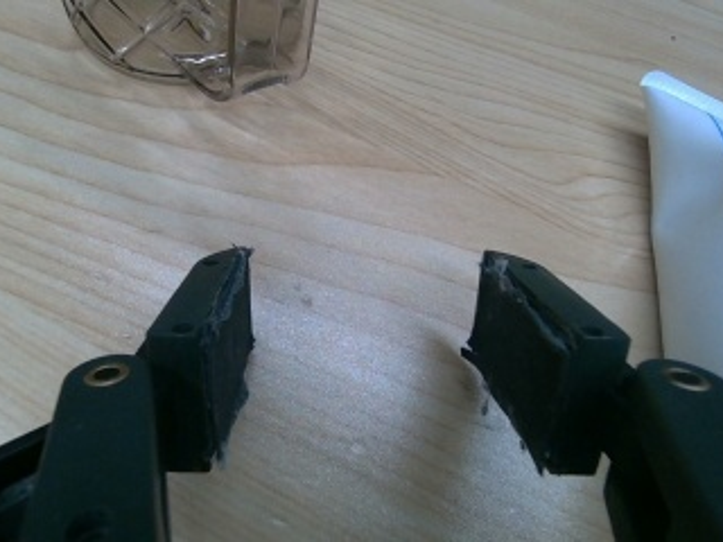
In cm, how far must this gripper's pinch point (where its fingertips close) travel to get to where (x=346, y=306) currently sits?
0.6

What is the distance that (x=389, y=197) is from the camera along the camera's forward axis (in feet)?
0.445

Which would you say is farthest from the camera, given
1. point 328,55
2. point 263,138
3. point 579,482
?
point 328,55

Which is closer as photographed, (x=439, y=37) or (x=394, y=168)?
(x=394, y=168)

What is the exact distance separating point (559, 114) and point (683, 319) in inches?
3.18

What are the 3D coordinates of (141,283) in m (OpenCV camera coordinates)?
(-0.051, 0.003, 0.111)

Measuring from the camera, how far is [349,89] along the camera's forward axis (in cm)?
15.6

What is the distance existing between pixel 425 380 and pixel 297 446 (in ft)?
0.104

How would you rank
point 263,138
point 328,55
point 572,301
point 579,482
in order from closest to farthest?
point 572,301, point 579,482, point 263,138, point 328,55

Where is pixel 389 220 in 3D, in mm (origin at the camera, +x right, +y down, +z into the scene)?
(7, -14, 132)

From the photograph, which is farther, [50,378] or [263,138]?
[263,138]

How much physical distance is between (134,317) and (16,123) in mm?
72

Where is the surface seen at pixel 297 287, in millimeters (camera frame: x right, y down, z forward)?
(-16, 4, 117)

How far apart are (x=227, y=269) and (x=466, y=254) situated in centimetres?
6.7

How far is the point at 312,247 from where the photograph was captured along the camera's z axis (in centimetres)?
12.3

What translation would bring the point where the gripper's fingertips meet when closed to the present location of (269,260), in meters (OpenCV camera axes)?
(-0.023, -0.009, 0.007)

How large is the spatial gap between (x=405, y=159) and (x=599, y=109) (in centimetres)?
7.5

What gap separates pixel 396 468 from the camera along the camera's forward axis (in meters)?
0.100

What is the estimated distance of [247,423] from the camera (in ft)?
0.325

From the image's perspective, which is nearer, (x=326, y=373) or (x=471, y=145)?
(x=326, y=373)

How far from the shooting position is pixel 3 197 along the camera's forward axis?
11.6cm

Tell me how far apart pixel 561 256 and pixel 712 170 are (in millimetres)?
40

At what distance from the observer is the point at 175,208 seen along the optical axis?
0.122 meters

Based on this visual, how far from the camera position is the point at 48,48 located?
145 mm

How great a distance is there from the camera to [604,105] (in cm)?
17.2

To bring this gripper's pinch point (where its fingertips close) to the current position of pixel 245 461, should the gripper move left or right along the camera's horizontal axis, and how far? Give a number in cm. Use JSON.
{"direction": "left", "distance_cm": 2.3}

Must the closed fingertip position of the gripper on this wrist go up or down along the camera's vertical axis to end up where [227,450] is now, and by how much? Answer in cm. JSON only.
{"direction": "down", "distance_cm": 2.9}
